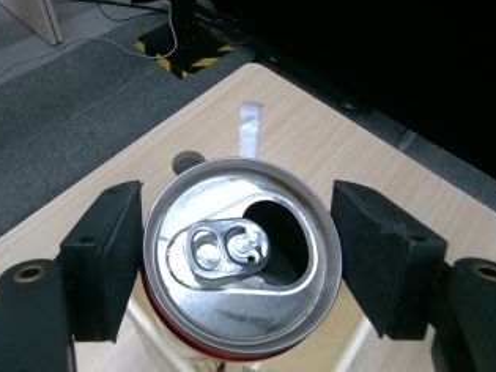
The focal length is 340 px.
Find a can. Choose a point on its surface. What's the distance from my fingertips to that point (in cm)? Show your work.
Where the fingertips would meet: at (240, 205), depth ≈ 11.4 cm
Can: at (241, 265), depth ≈ 8.7 cm
Ahead = object depth − fingertip depth = 8.7 − 11.4 = -2.7 cm
Right of the fingertips ≈ -0.2 cm
Down from the fingertips ≈ 1.3 cm
Total distance = √(ahead² + right² + down²) = √((-2.7)² + (-0.2)² + 1.3²) = 3.0 cm
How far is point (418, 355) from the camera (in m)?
0.372
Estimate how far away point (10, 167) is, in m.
1.196
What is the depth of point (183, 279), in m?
0.087
